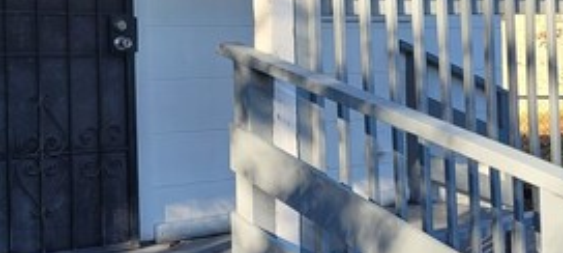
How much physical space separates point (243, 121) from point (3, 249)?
1616mm

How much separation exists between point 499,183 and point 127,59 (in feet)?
6.31

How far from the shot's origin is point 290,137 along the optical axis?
282 cm

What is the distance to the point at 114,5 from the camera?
4146mm

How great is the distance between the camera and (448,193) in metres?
3.08

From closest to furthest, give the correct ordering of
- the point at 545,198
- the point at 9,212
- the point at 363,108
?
the point at 545,198, the point at 363,108, the point at 9,212

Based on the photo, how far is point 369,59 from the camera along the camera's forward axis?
9.37 ft

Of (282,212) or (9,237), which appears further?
(9,237)

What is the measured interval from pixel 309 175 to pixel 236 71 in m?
0.50

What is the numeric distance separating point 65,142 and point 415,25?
1851mm

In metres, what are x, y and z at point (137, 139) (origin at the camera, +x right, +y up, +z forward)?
(-0.69, -0.06, 4.23)

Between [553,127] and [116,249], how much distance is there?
205 cm

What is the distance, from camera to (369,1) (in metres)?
2.86

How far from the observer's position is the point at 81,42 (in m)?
4.06

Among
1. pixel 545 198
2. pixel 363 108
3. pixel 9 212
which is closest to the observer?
pixel 545 198

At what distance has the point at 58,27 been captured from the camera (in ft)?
13.1

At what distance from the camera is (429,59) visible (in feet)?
14.8

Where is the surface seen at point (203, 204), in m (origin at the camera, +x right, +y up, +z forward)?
(-0.39, -0.39, 4.48)

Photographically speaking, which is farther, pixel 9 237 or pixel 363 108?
pixel 9 237

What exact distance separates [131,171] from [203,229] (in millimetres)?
508

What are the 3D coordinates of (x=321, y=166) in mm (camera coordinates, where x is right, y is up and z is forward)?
(129, -127, 2797)

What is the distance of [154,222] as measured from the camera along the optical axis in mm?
4303

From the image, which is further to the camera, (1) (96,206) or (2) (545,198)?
(1) (96,206)
